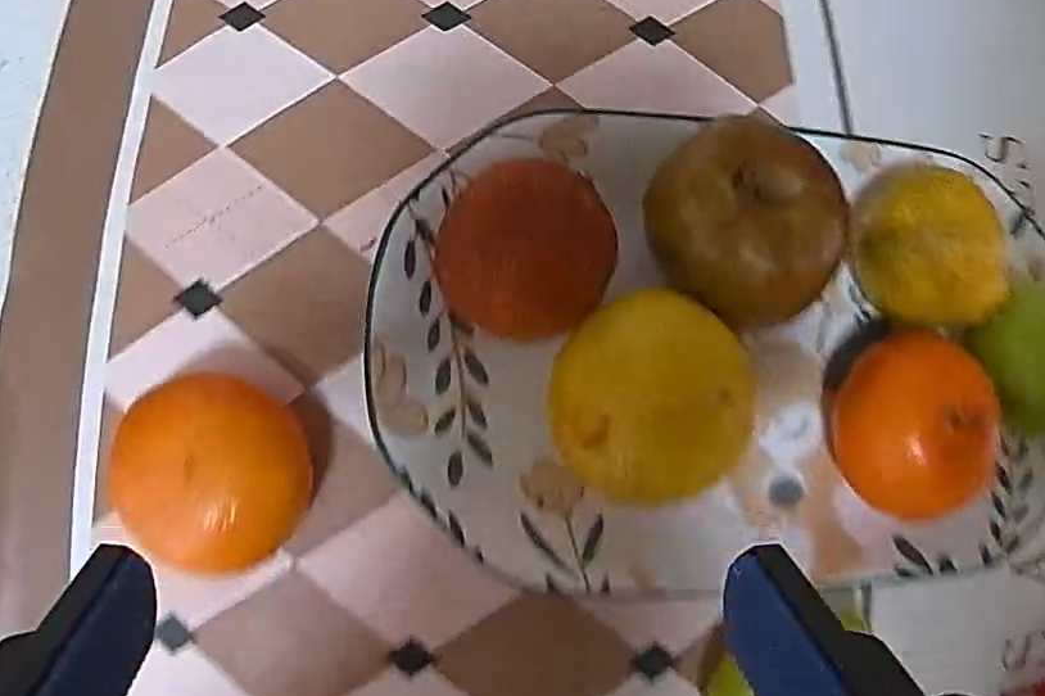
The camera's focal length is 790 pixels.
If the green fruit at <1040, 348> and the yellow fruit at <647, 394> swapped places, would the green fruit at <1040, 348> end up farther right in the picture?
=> No
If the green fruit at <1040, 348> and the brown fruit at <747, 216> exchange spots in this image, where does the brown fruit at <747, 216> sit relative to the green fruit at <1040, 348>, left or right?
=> Right
